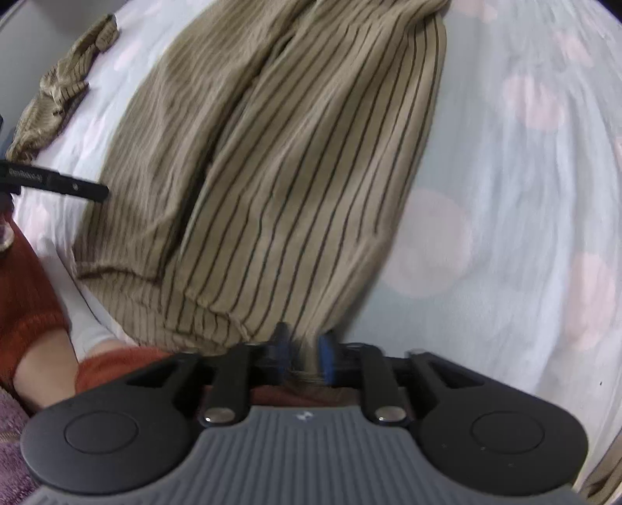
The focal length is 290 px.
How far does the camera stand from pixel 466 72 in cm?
19.1

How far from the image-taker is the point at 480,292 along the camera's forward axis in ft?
0.523

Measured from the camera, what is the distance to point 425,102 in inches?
7.20

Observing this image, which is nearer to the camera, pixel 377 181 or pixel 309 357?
pixel 309 357

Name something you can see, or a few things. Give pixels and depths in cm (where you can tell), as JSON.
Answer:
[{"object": "crumpled striped cloth", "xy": [58, 89]}, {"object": "orange-red sleeve", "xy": [31, 287]}, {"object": "trousers", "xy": [295, 163], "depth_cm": 19.1}]

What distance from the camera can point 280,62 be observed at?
0.686 ft

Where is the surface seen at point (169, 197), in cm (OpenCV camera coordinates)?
(-10.6, -4.9, 20.6)

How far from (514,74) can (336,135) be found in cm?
19.8

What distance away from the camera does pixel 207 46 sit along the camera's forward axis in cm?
24.2

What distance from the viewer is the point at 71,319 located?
0.231 m

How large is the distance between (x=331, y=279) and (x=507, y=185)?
0.144m

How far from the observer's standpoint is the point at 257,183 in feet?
0.654

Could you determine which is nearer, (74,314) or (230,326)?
(230,326)

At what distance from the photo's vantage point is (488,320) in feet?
0.505

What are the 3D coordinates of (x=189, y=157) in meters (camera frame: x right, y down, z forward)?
(-0.091, -0.080, 0.204)

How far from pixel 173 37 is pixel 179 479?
491mm

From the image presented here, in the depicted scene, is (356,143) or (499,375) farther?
(356,143)

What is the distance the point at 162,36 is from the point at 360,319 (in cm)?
49.7
